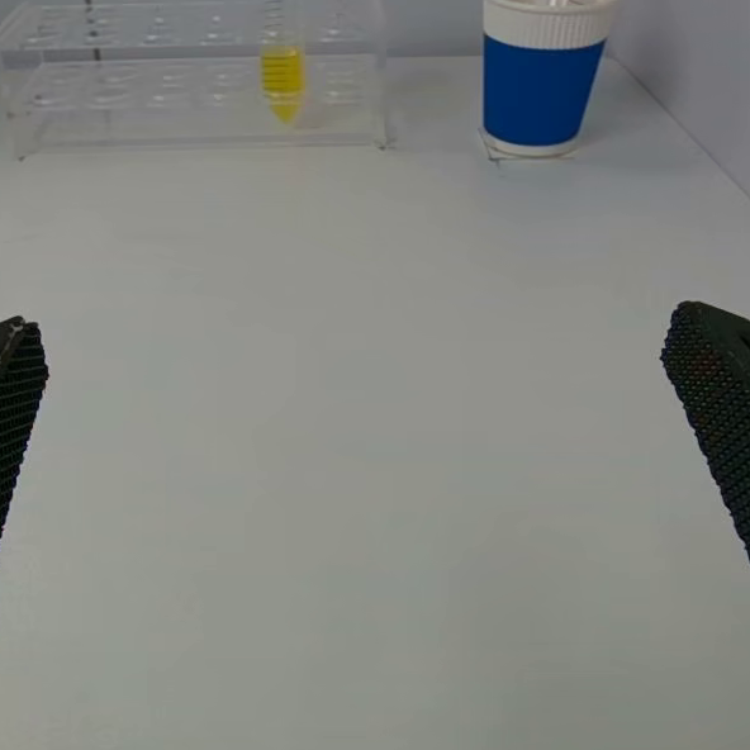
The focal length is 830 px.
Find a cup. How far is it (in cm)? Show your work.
Location: (541, 38)
Edge pixels: (551, 6), (551, 155)
Size in the image = 155 - 6 = 149 px
Actual size ≈ 8.6 cm
Distance from the camera = focal length × actual size / size in the image = 830 × 8.6 / 149 = 47.9 cm
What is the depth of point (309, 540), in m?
0.270
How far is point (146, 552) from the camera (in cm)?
26.8
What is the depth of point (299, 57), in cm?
49.9
